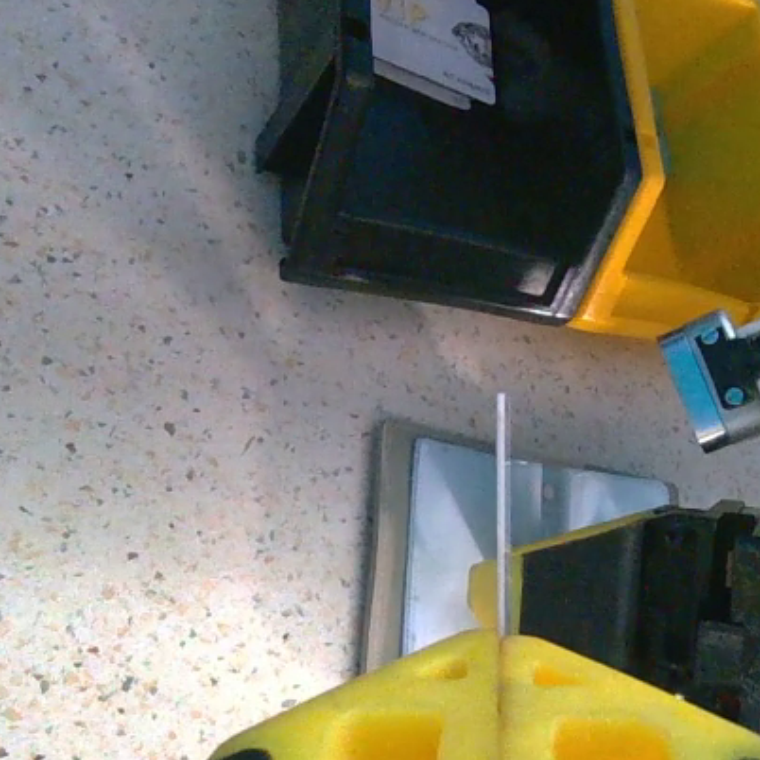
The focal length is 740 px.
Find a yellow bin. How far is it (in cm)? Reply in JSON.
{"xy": [719, 229], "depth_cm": 38.2}
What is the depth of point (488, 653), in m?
0.083
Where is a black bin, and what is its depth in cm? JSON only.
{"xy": [486, 208], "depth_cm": 32.3}
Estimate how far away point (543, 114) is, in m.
0.310
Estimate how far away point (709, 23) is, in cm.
37.1
